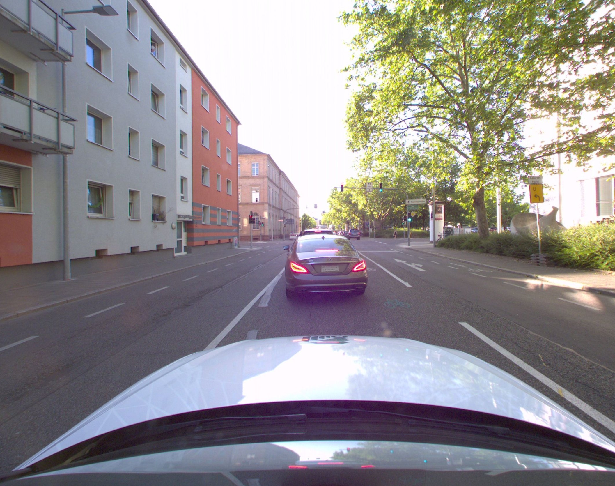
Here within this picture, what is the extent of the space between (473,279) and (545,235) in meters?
5.26

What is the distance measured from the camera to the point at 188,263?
14.7 meters

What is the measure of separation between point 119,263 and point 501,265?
1587cm

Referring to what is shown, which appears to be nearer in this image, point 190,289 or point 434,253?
point 190,289

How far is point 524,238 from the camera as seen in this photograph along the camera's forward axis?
1217 centimetres

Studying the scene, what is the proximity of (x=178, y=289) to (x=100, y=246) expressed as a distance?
5.25 m

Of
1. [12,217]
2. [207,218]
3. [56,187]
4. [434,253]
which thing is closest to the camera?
[12,217]

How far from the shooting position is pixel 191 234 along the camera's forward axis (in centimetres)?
1873

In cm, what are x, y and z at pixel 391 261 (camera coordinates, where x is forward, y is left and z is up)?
(1417, -425, -88)

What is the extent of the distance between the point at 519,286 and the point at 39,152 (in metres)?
14.1

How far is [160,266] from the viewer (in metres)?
13.4

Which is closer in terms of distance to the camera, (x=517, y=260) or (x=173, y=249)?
(x=517, y=260)

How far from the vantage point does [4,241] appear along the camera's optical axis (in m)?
7.92

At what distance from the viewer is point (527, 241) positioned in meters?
11.8

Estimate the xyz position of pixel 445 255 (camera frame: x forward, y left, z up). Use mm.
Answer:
(15792, -7907, -692)

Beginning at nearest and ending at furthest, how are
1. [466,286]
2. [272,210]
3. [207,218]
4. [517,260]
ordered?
1. [466,286]
2. [517,260]
3. [207,218]
4. [272,210]

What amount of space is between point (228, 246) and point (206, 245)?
190 inches

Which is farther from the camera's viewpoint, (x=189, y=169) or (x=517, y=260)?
(x=189, y=169)

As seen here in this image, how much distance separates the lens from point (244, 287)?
8.17 metres

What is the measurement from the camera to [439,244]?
21.3 metres

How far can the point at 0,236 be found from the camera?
308 inches

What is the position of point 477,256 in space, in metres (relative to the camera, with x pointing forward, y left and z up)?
(14.54, -9.01, -0.67)

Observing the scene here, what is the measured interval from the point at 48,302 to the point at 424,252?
18.6m
